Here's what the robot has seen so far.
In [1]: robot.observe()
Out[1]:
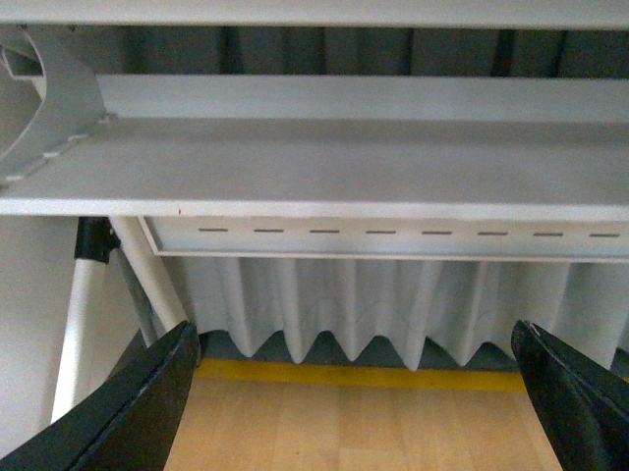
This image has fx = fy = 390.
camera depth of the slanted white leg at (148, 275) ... 615mm.
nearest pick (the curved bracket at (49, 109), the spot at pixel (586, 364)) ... The spot at pixel (586, 364).
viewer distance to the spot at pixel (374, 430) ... 721mm.
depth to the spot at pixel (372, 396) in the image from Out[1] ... 788mm.
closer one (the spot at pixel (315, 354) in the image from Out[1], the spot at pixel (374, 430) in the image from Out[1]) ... The spot at pixel (374, 430) in the image from Out[1].
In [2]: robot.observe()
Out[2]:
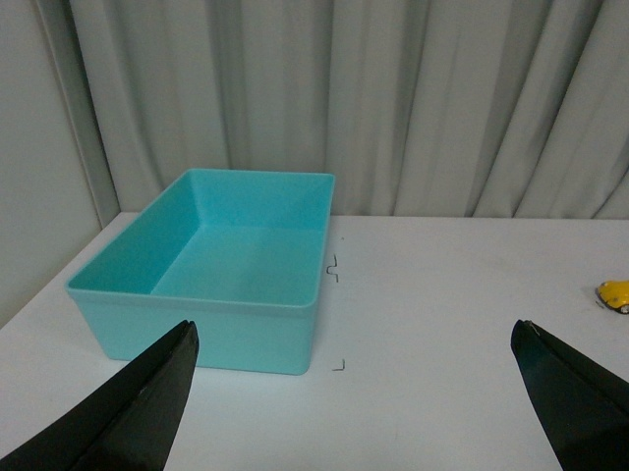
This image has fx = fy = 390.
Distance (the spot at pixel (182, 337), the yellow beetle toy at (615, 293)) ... 585mm.
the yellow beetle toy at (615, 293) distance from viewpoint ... 498mm.
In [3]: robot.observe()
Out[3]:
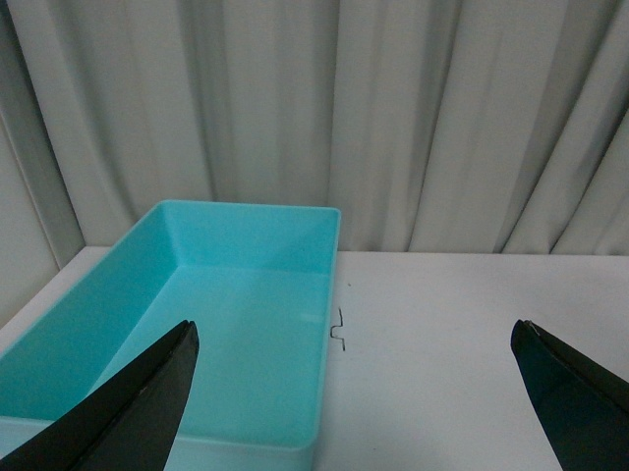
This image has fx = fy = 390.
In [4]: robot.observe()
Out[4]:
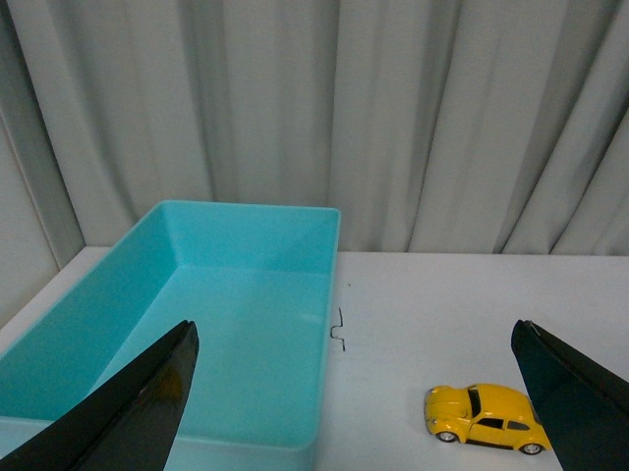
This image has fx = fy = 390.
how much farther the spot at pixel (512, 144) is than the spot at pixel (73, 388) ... 134mm.
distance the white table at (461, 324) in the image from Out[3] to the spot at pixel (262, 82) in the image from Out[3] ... 374mm.
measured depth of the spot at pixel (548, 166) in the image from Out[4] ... 517mm.
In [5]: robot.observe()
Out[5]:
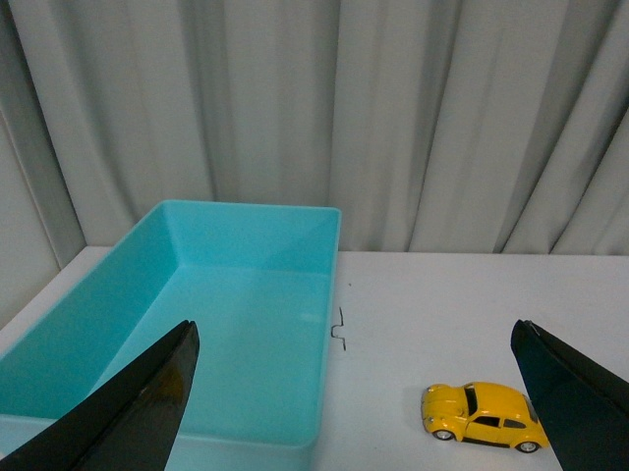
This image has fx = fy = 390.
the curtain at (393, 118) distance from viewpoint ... 479mm.
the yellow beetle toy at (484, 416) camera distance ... 323mm.
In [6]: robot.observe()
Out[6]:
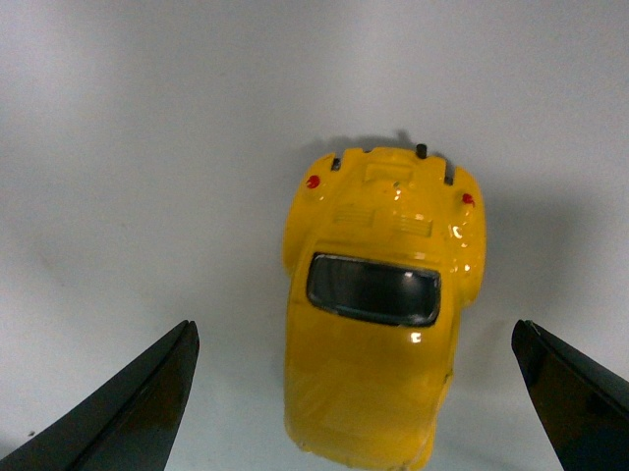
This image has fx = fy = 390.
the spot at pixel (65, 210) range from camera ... 129mm.
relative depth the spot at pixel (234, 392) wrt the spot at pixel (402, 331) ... 74mm.
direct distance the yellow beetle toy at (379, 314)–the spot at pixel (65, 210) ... 112mm.
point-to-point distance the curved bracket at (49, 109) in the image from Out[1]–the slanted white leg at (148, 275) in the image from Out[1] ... 269mm.
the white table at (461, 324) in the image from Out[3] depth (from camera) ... 474mm.
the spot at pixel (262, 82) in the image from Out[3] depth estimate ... 457mm.
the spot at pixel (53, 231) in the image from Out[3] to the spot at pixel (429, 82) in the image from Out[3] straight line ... 534mm.
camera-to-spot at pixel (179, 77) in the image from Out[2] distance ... 545mm.
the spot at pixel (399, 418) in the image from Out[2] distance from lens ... 362mm.
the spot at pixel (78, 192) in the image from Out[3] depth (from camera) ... 553mm.
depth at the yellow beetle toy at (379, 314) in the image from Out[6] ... 76mm.
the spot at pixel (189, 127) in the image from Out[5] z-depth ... 488mm.
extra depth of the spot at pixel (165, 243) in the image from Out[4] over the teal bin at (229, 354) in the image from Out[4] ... 101mm.
